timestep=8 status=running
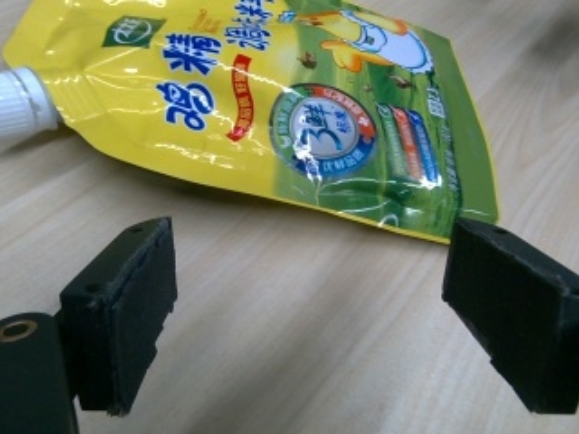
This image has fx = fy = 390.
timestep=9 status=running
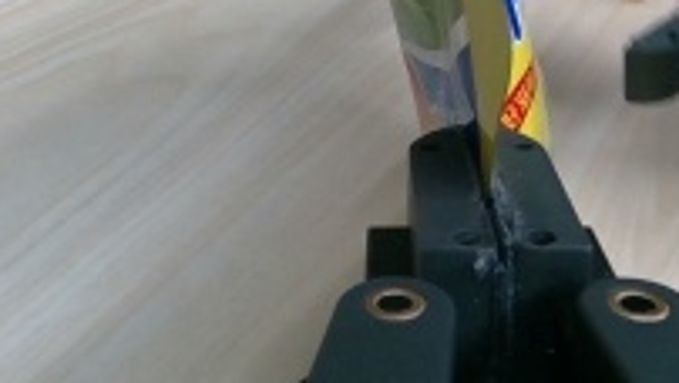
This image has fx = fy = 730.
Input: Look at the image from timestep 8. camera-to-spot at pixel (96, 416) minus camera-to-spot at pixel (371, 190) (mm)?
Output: -58 millimetres
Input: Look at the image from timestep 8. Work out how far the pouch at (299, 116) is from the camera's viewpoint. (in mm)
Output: 151 millimetres
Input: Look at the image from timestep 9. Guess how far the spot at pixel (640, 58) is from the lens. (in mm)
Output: 175 millimetres
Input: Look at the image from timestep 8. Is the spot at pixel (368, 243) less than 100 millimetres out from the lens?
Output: no
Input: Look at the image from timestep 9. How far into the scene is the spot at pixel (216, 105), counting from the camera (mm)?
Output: 244 millimetres
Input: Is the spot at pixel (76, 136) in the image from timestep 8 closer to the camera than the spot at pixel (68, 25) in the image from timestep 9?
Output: yes
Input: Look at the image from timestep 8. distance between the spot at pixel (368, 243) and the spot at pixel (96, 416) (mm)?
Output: 107 millimetres
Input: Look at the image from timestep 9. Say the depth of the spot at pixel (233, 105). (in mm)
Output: 246 millimetres
